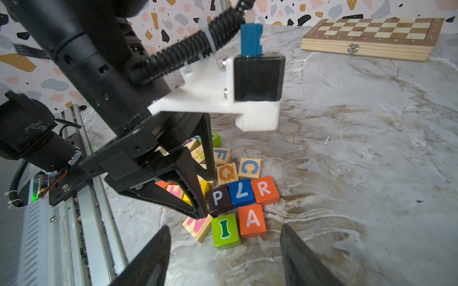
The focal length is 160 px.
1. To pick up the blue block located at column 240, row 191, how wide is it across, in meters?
I'd put it at 0.030m.
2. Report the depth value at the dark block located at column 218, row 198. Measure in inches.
Maybe 8.4in.
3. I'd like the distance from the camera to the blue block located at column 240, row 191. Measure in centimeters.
The blue block located at column 240, row 191 sits about 21.2cm away.
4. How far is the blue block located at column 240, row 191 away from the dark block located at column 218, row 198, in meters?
Roughly 0.031m in a straight line.
